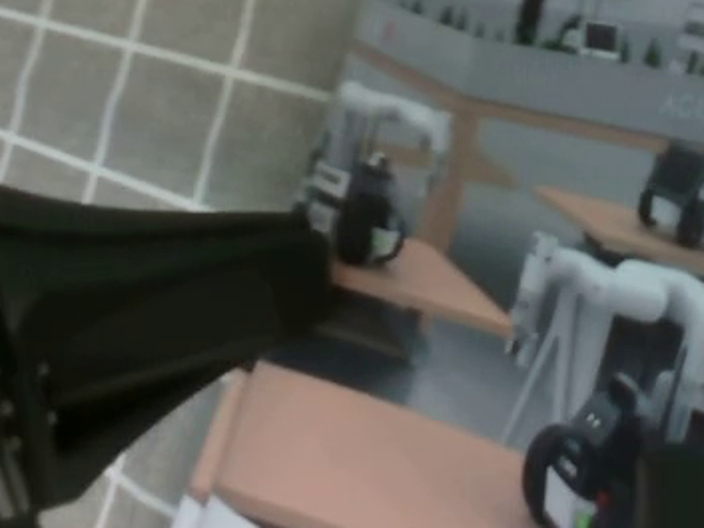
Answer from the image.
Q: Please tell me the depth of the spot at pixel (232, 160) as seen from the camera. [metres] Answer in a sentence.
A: The distance between the lens and the spot at pixel (232, 160) is 0.338 m.
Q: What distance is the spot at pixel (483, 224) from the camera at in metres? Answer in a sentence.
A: From the lens, the spot at pixel (483, 224) is about 0.255 m away.
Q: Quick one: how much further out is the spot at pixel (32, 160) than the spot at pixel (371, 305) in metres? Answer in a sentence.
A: The spot at pixel (32, 160) sits deeper in the scene than the spot at pixel (371, 305), by 0.131 m.
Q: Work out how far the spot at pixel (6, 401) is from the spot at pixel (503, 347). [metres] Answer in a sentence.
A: The vector from the spot at pixel (6, 401) to the spot at pixel (503, 347) has a length of 0.096 m.
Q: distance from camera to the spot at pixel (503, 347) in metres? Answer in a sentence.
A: The camera sees the spot at pixel (503, 347) at a depth of 0.249 m.
